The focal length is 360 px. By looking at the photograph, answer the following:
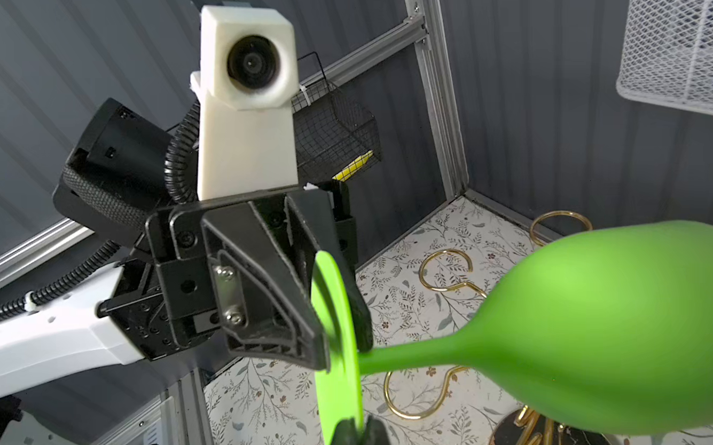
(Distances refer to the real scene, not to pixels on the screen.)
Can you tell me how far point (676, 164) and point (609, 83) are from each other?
5.16 inches

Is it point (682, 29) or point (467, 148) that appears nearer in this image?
point (682, 29)

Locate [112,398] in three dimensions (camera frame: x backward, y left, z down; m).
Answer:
(-0.716, 0.489, 0.333)

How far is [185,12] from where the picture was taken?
1.752ft

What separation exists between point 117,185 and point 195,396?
649 millimetres

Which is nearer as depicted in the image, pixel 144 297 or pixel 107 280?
pixel 144 297

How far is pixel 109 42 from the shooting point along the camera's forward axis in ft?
1.663

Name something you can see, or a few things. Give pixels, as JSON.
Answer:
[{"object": "green wine glass", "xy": [644, 334]}]

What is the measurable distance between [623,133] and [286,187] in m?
0.534

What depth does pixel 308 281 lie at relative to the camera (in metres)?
0.162

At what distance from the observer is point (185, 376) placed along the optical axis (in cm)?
77.4

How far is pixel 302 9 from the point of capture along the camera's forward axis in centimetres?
60.9

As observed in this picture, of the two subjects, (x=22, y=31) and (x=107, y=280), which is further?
(x=22, y=31)

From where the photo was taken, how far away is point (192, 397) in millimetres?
725

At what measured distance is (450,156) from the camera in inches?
34.28

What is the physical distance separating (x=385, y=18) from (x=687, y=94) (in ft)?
1.676

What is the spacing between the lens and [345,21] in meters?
0.651

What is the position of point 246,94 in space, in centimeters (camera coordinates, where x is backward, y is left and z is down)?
(-14.8, 4.5, -4.8)
